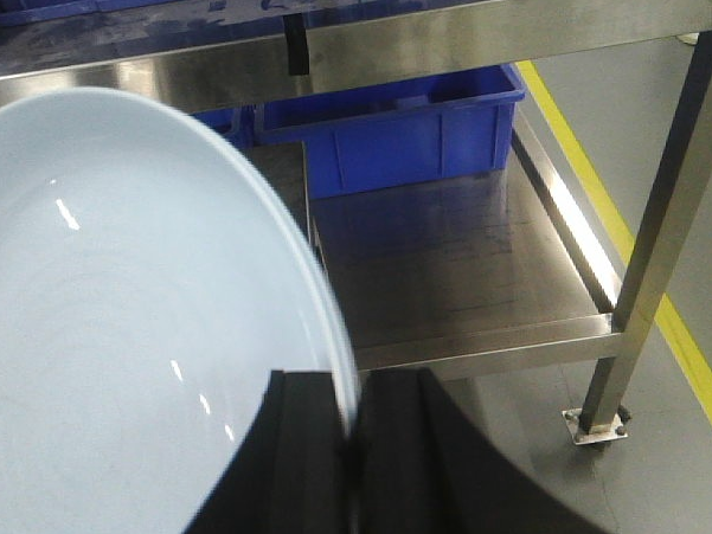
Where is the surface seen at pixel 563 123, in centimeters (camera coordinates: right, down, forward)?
(67.9, -47.1, 195.4)

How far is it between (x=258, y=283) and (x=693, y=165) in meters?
0.64

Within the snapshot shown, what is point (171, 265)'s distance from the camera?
0.17 meters

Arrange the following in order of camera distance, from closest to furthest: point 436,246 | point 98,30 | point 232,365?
point 232,365, point 98,30, point 436,246

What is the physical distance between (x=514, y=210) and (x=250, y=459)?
104.4 centimetres

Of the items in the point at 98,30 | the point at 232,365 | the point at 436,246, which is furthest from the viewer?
the point at 436,246

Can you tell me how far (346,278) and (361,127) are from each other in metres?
0.27

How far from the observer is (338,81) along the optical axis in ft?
1.66

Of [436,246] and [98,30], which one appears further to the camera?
[436,246]

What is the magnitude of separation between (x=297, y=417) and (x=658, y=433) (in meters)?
1.26

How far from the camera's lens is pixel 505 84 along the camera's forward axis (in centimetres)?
106.9

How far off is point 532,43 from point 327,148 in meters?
0.59

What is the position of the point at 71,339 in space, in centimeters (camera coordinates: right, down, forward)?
(-8.4, 2.1, 17.7)

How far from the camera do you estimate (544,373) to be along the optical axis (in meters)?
1.29

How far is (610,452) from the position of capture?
1.15 metres

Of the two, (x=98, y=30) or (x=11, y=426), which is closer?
(x=11, y=426)

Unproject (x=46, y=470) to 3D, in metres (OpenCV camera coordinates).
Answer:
(-0.088, 0.058, 0.171)

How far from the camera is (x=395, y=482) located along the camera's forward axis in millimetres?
85

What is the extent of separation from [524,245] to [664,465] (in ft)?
1.66

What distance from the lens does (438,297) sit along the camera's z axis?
95.9cm

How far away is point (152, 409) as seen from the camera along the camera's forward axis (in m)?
0.17

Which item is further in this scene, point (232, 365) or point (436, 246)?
point (436, 246)

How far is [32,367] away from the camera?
0.17 metres
